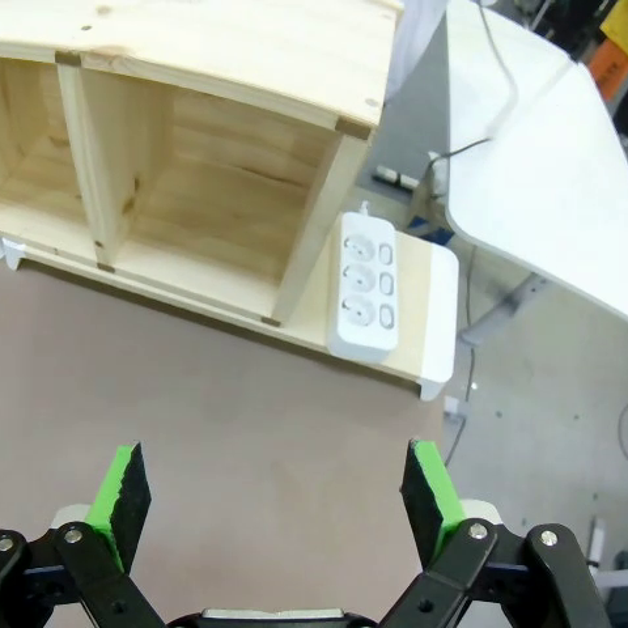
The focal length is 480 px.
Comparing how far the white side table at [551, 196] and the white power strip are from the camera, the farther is the white side table.
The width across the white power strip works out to seventy-one millimetres.
